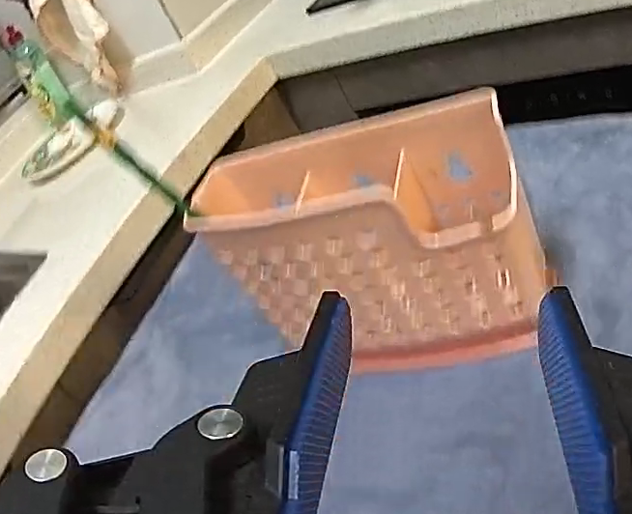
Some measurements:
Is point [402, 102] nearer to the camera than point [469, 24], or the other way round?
point [469, 24]

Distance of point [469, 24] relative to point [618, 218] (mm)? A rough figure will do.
350

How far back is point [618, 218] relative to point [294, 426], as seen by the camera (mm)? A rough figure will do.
289

